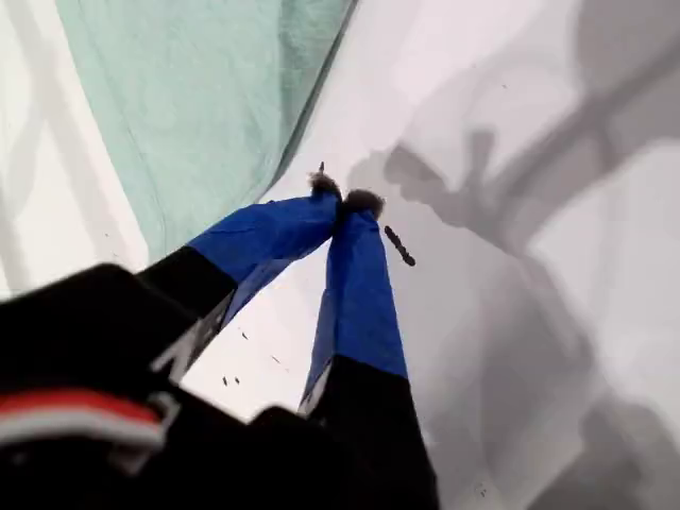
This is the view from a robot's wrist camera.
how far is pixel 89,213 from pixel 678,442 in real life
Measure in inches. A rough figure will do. It comes to 12 in.
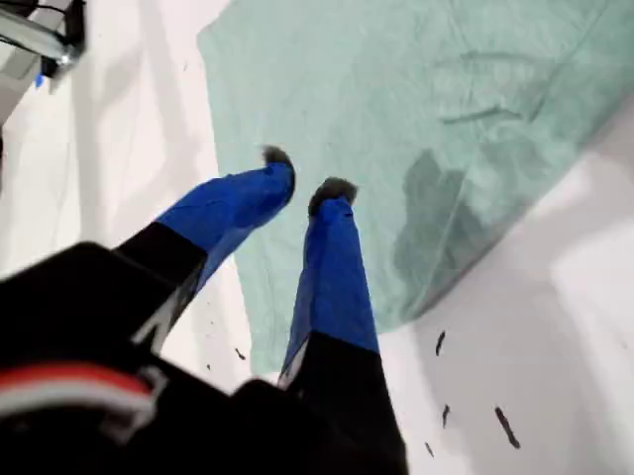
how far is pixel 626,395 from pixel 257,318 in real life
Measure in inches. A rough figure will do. It comes to 9 in.
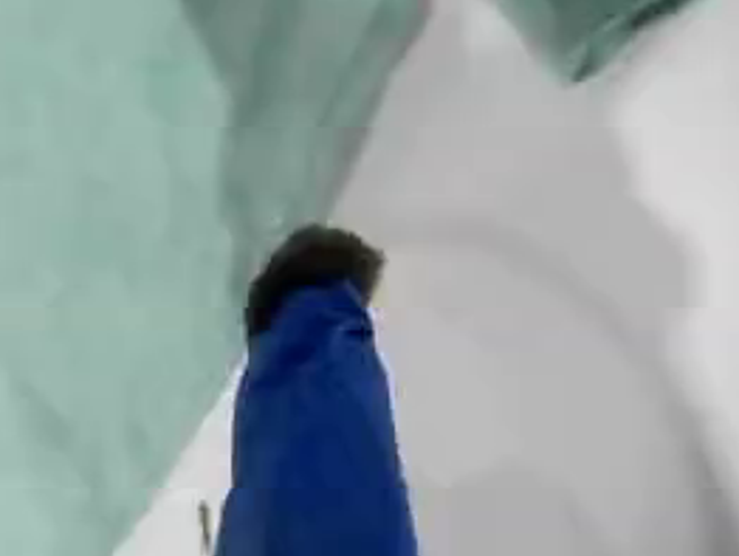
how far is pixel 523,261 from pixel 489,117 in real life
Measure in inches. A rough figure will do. It comes to 1 in.
